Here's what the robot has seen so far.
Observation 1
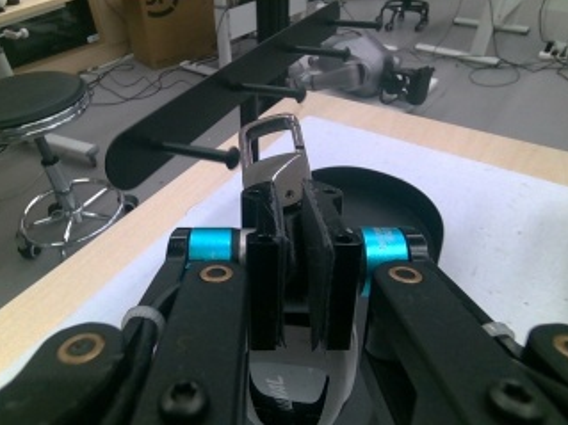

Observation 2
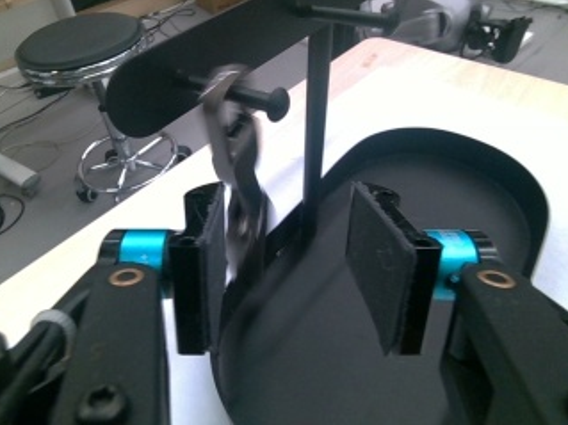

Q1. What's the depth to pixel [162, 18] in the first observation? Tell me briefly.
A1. Maybe 7.6 ft.

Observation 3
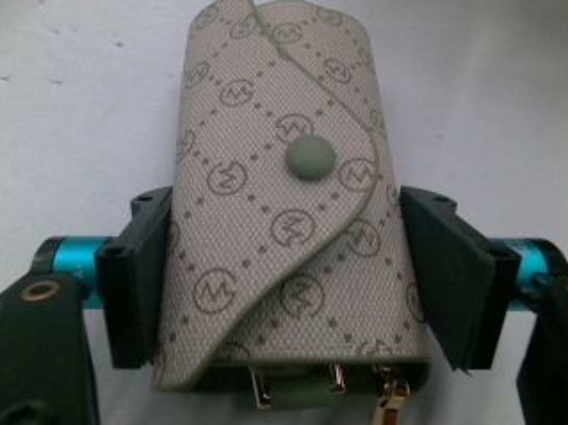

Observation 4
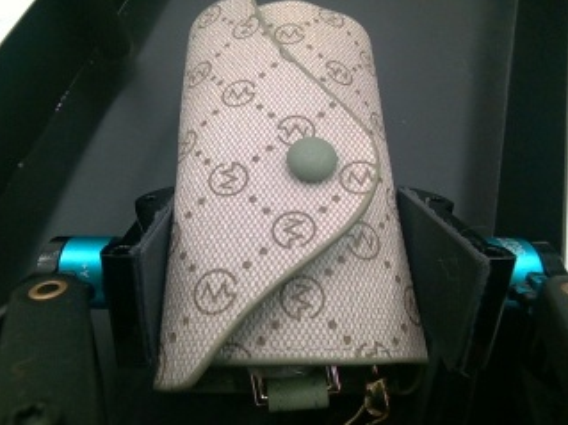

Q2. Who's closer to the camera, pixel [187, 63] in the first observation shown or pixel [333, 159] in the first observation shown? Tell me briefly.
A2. Pixel [333, 159] in the first observation shown is the nearer one.

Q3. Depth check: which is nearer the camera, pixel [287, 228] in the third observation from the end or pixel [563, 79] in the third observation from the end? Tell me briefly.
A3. That's pixel [287, 228] in the third observation from the end.

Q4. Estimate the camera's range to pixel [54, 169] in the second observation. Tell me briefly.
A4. 4.5 ft from the camera.

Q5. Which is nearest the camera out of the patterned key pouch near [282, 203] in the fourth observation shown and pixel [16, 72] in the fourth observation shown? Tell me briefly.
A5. The patterned key pouch near [282, 203] in the fourth observation shown is closest.

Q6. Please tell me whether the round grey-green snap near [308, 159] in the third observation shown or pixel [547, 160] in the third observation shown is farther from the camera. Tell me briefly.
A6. Pixel [547, 160] in the third observation shown is farther.

